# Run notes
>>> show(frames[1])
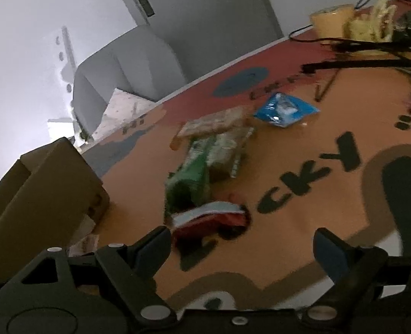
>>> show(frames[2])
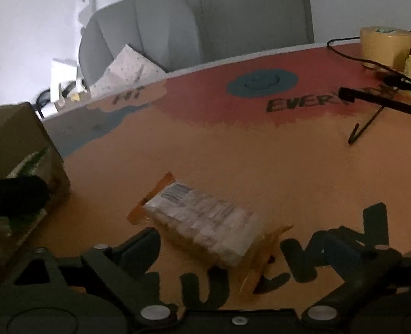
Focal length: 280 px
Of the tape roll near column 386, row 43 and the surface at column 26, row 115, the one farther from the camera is the tape roll near column 386, row 43.
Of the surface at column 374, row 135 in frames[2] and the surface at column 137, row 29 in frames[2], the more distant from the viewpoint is the surface at column 137, row 29 in frames[2].
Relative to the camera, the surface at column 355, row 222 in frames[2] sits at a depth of 16.2 cm.
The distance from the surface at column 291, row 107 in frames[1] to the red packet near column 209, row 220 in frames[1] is 13.6 cm.
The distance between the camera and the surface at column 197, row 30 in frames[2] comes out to 87.0 cm.
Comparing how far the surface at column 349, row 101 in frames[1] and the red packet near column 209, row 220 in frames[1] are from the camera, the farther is the surface at column 349, row 101 in frames[1].
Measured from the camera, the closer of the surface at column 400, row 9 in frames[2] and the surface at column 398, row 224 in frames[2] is the surface at column 398, row 224 in frames[2].
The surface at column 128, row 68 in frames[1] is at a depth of 107.5 cm.
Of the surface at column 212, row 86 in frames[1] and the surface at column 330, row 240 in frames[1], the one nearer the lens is the surface at column 330, row 240 in frames[1].
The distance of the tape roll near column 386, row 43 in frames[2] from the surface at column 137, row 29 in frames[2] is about 91.2 cm.
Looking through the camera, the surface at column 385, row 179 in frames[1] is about 17.3 cm away.
